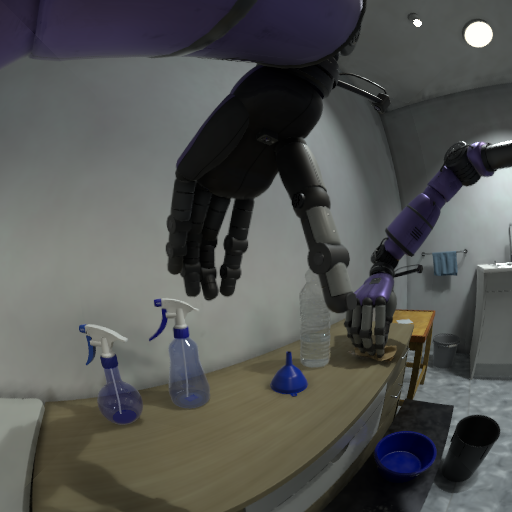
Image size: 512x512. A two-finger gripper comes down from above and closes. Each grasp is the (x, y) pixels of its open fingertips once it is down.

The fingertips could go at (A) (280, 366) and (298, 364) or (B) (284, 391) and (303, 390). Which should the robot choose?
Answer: A

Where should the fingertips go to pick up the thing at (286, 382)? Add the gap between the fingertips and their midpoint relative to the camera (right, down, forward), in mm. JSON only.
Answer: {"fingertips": [[278, 367], [299, 365]], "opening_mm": 47, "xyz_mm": [75, 250, 465]}

